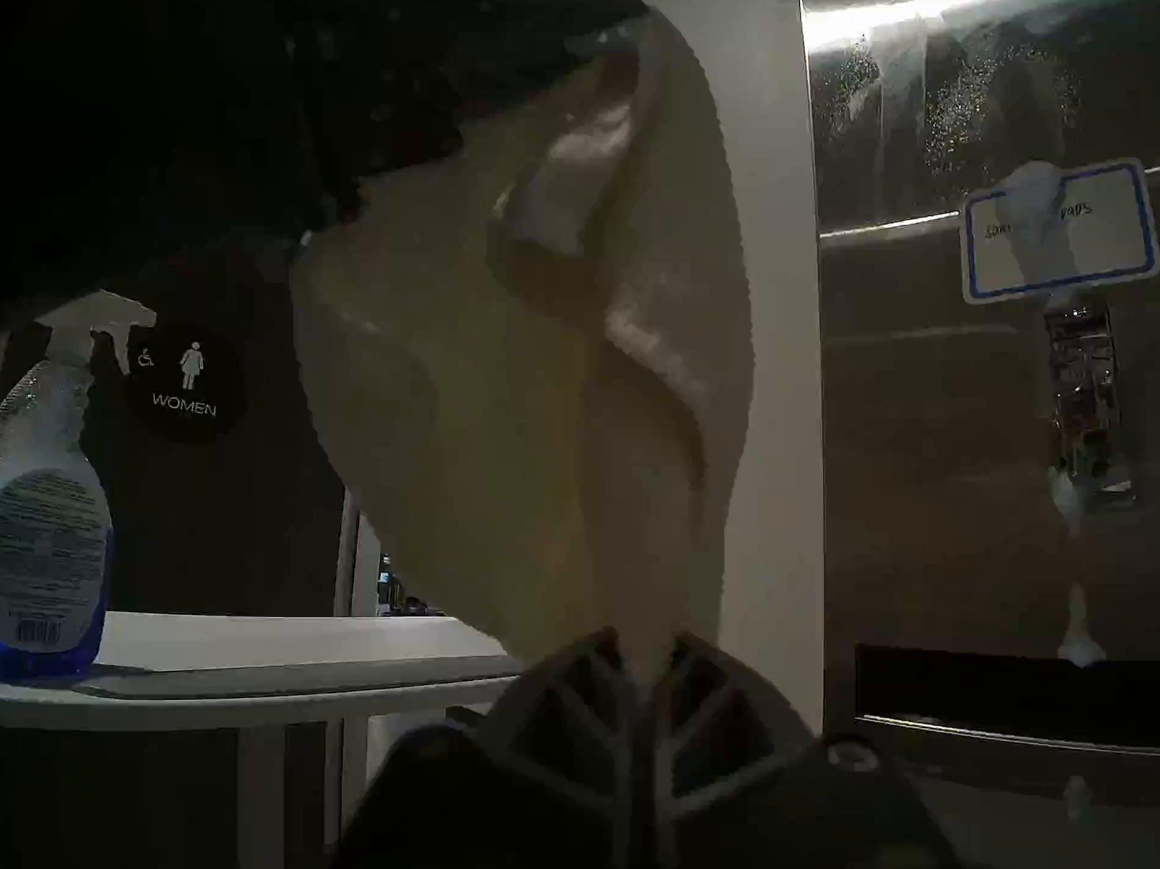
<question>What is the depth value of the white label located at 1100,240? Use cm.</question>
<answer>approximately 22.4 centimetres</answer>
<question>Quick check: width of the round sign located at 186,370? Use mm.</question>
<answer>approximately 281 millimetres</answer>
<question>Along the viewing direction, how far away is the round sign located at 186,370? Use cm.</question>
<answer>approximately 135.8 centimetres</answer>
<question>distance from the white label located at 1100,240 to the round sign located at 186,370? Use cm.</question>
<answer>approximately 176.9 centimetres</answer>
